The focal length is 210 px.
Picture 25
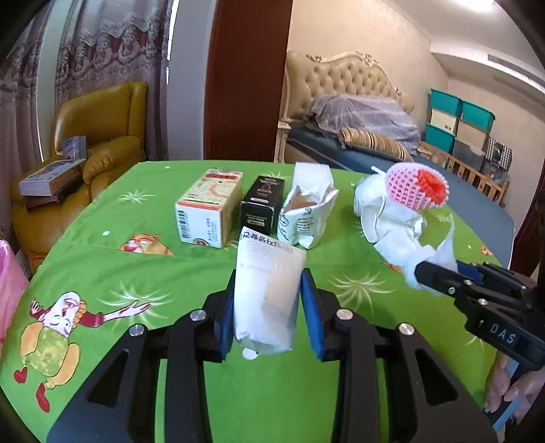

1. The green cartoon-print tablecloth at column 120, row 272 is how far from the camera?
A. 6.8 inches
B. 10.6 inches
A
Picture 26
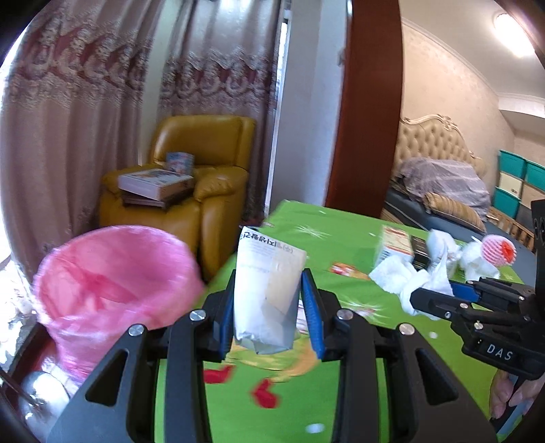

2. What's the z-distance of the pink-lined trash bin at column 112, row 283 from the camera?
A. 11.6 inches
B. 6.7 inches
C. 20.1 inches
A
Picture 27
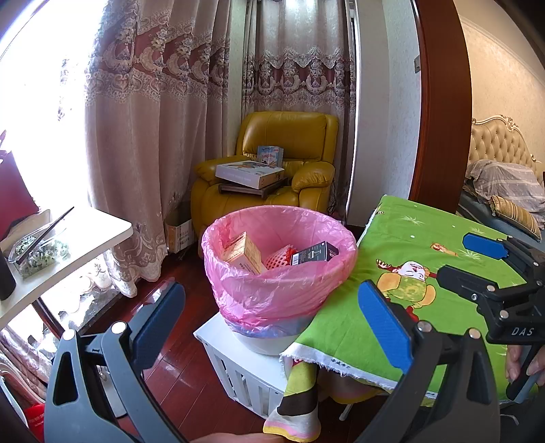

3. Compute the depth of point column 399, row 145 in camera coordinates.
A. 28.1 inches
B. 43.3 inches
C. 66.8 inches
B
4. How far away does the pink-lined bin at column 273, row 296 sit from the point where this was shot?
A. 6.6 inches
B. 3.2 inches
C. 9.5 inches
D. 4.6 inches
C
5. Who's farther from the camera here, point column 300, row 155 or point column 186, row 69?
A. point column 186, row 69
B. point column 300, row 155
B
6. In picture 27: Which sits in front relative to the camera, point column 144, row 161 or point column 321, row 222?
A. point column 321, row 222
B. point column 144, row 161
A
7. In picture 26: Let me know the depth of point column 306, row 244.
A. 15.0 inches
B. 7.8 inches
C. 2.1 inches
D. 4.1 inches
A
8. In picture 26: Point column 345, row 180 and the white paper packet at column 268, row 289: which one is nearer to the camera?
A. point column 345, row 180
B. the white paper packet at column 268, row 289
B
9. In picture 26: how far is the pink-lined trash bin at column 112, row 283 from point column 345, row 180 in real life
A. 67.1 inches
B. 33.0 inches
B
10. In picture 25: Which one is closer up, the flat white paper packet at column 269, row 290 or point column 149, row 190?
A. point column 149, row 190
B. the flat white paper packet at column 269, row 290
B
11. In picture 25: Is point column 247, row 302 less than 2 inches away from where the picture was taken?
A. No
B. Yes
A
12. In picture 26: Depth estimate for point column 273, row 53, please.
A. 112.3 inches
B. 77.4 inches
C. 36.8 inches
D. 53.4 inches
D
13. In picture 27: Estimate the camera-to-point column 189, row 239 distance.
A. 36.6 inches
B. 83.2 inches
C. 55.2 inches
C
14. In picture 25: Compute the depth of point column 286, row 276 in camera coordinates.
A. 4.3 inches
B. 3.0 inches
A
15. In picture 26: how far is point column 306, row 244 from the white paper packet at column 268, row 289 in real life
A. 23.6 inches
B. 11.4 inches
B
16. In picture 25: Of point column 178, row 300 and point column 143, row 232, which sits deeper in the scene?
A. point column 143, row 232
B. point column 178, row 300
A
